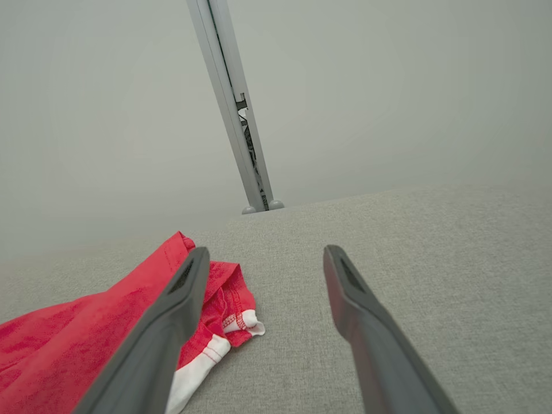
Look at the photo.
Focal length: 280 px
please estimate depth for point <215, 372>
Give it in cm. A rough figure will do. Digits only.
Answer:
20
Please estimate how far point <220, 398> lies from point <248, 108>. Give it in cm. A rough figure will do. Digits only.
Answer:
57
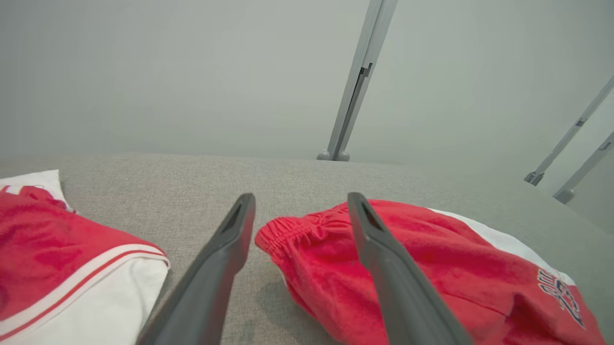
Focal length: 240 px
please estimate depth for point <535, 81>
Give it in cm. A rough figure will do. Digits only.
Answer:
75
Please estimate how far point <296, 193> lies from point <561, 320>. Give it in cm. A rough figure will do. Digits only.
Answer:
26
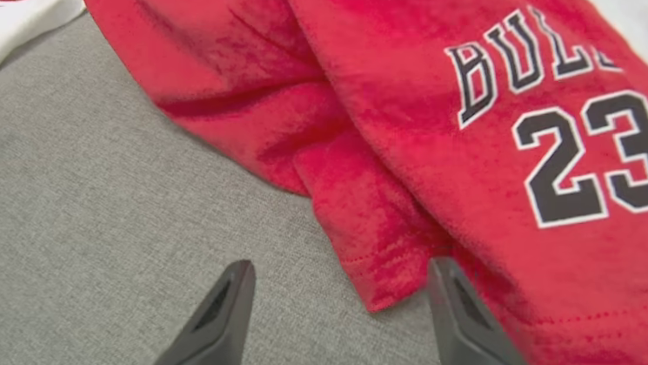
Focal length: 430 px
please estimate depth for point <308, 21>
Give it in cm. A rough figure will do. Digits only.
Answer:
12
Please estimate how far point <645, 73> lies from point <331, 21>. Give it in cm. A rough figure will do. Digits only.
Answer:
10
